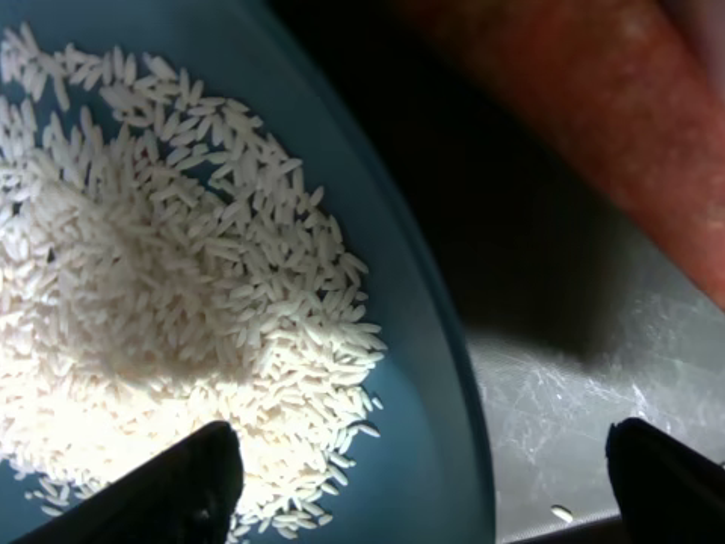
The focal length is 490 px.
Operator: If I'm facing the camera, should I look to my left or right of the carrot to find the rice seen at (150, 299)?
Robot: right
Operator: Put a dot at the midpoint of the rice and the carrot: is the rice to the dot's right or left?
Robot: left
